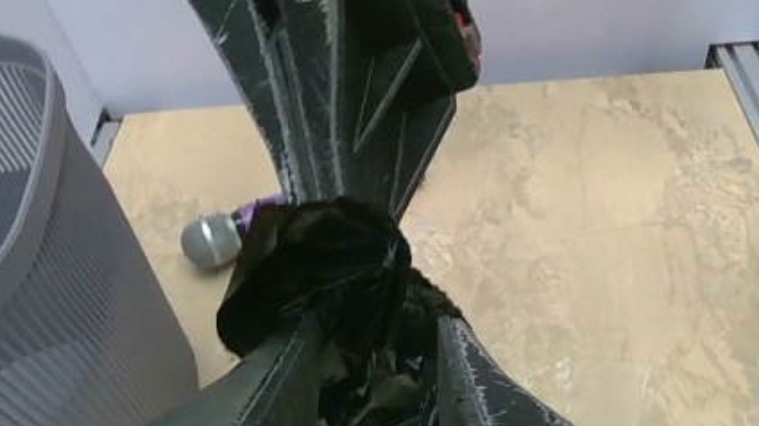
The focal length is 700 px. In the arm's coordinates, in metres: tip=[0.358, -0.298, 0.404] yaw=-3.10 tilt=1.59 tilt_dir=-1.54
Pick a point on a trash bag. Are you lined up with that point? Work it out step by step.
Trash bag: pixel (333, 258)
Where the gripper would land, going straight down: (385, 366)
Offset right in the image ~ -0.008 m
Offset up in the image ~ 0.011 m
Image right, in the arm's axes = (cos(yaw), sin(yaw)) = (cos(-3.10), sin(-3.10)) = (-0.999, -0.042)
Image up, in the arm's axes = (-sin(yaw), cos(yaw)) = (0.042, -0.999)
Move = offset right * image right + offset up * image up = -0.008 * (-0.999, -0.042) + 0.011 * (0.042, -0.999) = (0.008, -0.011) m
Goal = tip + move = (0.358, -0.298) + (0.008, -0.011) = (0.366, -0.309) m
Length of the move = sqrt(0.008**2 + (-0.011)**2) = 0.014 m
Lined up (within 0.02 m)? 0.014 < 0.02, so yes
